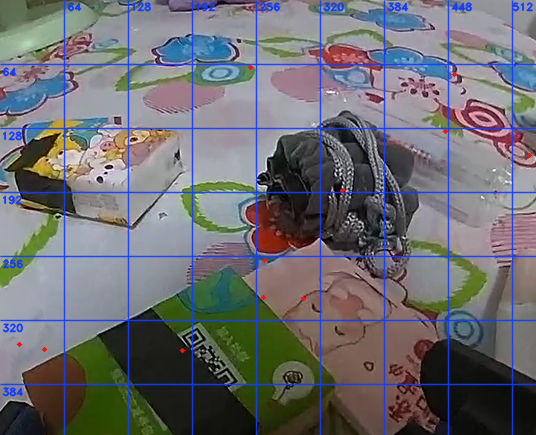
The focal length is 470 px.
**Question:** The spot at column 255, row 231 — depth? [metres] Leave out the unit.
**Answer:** 0.191

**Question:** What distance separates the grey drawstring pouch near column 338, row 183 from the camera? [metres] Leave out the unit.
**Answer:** 0.167

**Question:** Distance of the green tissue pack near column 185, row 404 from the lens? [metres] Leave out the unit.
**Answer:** 0.105

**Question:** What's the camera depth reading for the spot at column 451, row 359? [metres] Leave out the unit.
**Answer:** 0.093

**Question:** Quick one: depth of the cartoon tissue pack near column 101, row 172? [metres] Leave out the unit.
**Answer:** 0.184

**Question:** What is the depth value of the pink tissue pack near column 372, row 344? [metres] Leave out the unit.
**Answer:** 0.136

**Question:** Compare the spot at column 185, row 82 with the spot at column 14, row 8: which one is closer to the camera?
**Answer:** spot at column 185, row 82

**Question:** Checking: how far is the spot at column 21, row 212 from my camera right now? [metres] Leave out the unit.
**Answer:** 0.205

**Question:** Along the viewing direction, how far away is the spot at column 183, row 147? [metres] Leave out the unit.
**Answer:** 0.244

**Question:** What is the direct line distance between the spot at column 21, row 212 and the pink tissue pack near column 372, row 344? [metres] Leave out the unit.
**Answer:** 0.170

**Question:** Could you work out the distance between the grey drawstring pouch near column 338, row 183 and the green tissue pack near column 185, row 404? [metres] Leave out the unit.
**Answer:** 0.095

